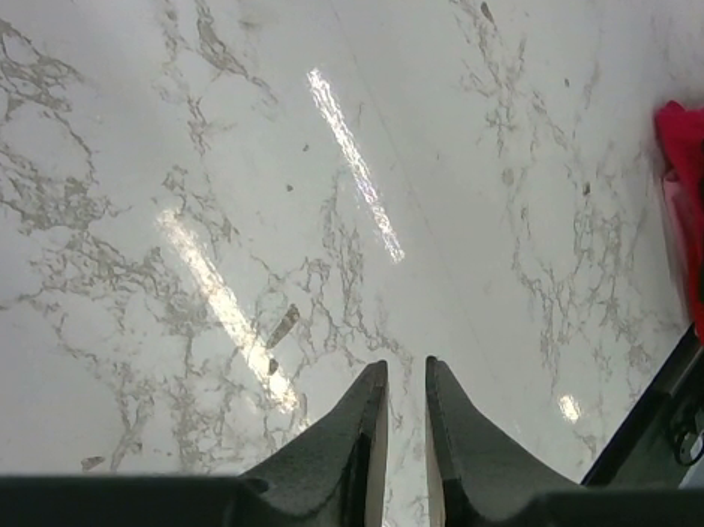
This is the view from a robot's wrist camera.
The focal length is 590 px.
Query: What's the range from the camera to the spot at (113,511)? Tell me briefly.
Result: Depth: 33mm.
Query: What's the range from the camera to the spot at (107,390)? Tell me briefly.
Result: Depth: 262mm.
Query: What's the range from the camera to the spot at (322,23)? Tell me briefly.
Result: Depth: 311mm.
Query: What's the range from the camera to the spot at (267,437)? Tell me briefly.
Result: Depth: 309mm.
Query: What's the range from the camera to the spot at (51,394)? Tell me briefly.
Result: Depth: 250mm.
Query: What's the range from the camera to the spot at (337,436)? Tell me briefly.
Result: Depth: 95mm.
